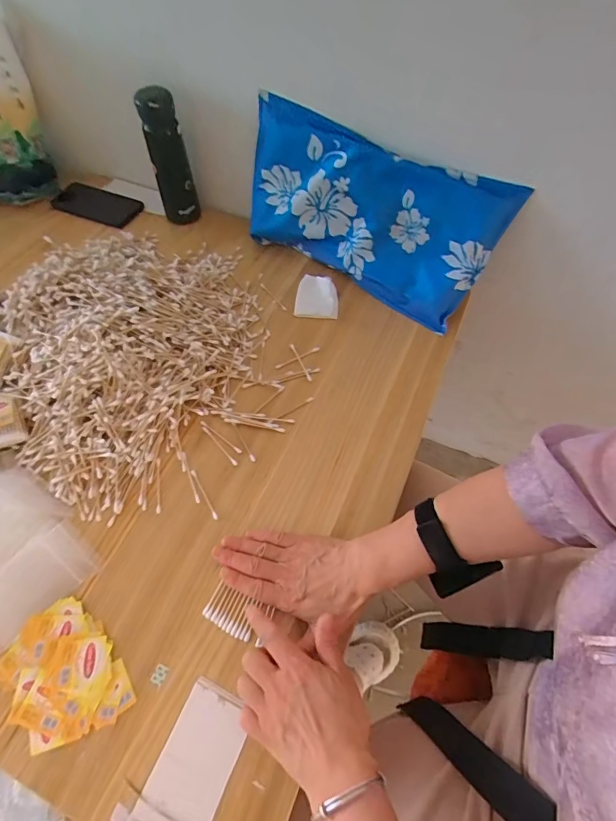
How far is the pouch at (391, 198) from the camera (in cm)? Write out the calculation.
Edge pixels: (257, 96), (531, 197)
Real size ≈ 43.1 cm
Size in pixels = √((531 − 257)² + (197 − 96)²) = 292 px
Focal length ≈ 410 px
Depth = focal length × real size ÷ size in pixels = 410 × 43.1 ÷ 292 = 60.5 cm
